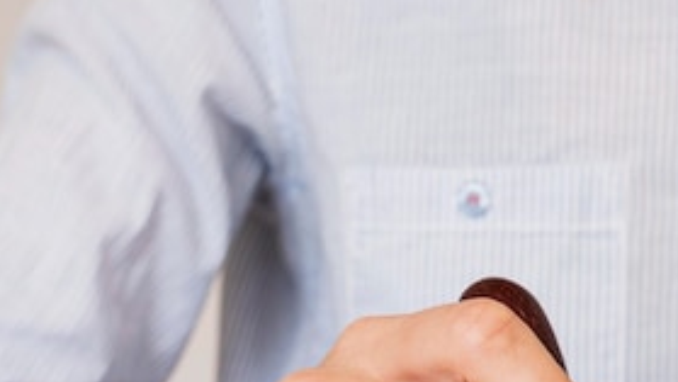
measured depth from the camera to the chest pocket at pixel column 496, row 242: 108.1 centimeters.
